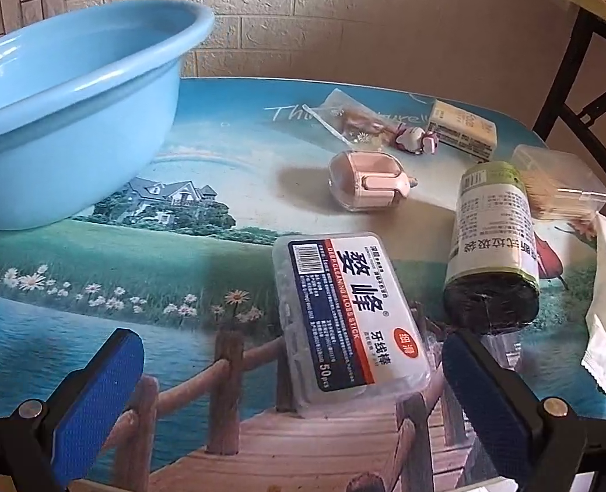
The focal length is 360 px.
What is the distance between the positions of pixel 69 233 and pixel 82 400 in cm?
15.3

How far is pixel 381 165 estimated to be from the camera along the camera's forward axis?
0.209 metres

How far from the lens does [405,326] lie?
0.460ft

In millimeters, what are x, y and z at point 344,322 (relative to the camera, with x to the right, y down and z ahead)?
(16, 30, 138)

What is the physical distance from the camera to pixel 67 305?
152 millimetres

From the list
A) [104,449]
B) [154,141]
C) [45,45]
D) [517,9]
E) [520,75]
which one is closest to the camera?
[104,449]

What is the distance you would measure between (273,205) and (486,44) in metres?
0.681

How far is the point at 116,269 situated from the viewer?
17.2 centimetres

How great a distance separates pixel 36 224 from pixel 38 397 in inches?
4.20

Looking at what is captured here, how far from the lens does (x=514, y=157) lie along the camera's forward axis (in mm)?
255

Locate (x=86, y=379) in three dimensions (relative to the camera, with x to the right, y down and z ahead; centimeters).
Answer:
(-5.4, 3.4, 7.4)

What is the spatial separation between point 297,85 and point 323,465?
329 mm

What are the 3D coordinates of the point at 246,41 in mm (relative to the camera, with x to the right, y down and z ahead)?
(-111, -406, 623)

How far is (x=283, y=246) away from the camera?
161 millimetres

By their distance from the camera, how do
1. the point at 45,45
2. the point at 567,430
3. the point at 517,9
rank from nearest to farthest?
the point at 567,430 → the point at 45,45 → the point at 517,9

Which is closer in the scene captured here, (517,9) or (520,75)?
(517,9)

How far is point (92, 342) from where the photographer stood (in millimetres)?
142

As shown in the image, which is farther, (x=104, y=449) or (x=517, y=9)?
(x=517, y=9)

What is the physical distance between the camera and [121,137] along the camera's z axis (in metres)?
0.166

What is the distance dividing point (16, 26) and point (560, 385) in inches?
42.08

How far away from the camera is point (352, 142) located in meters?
0.264

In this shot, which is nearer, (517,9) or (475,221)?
(475,221)

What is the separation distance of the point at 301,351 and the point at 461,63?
2.432 feet
